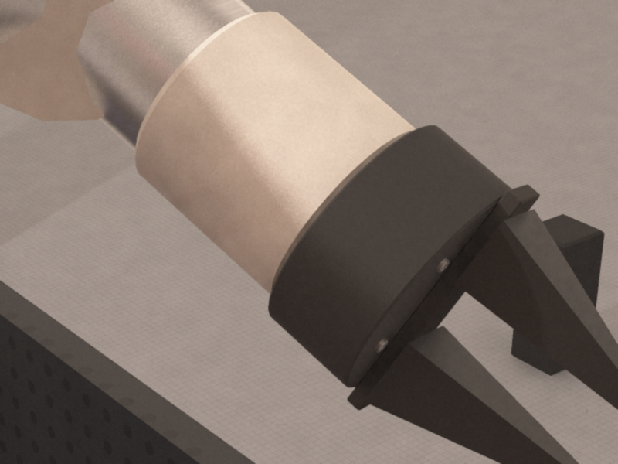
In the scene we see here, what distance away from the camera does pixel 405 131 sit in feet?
1.592

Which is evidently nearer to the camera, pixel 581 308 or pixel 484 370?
pixel 581 308

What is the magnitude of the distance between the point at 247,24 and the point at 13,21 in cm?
7.7

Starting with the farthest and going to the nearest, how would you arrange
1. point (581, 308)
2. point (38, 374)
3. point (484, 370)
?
point (38, 374) → point (484, 370) → point (581, 308)

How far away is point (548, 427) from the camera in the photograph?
6.985 ft

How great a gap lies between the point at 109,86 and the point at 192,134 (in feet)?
0.129

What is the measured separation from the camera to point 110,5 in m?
0.498

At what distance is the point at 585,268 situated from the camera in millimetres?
2220

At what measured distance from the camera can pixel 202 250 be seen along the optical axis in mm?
2635

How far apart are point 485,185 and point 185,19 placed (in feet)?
0.372

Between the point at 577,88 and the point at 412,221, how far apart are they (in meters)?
3.108

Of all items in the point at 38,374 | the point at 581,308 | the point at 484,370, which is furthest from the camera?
the point at 38,374

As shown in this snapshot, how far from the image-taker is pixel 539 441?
0.479 metres

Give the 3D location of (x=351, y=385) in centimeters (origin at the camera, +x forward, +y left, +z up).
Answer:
(49.0, -1.4, -5.0)

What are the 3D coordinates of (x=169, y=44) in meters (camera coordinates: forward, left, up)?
(0.492, 0.046, 0.061)

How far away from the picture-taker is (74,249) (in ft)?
8.625

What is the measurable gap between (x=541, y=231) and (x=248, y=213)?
94 millimetres

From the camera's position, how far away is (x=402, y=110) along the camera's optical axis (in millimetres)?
3325

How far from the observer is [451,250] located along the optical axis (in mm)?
464

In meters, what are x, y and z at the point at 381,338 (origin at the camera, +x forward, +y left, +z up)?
(0.474, -0.023, -0.034)

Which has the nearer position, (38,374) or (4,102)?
(4,102)

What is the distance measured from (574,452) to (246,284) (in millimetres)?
686
